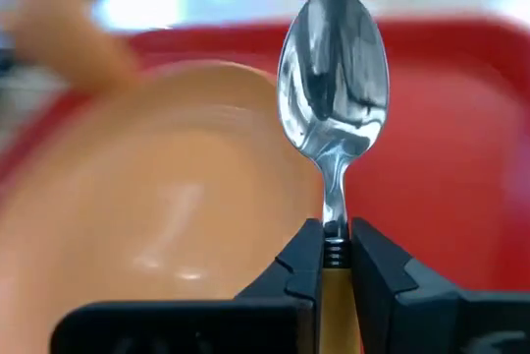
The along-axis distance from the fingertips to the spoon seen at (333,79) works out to 0.6 inches.
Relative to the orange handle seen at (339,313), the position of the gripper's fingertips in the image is higher.
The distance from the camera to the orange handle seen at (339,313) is 3.5 inches.
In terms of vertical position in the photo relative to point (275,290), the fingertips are further up.
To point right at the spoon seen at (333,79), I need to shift 0.0 inches to the left and 1.9 inches up.
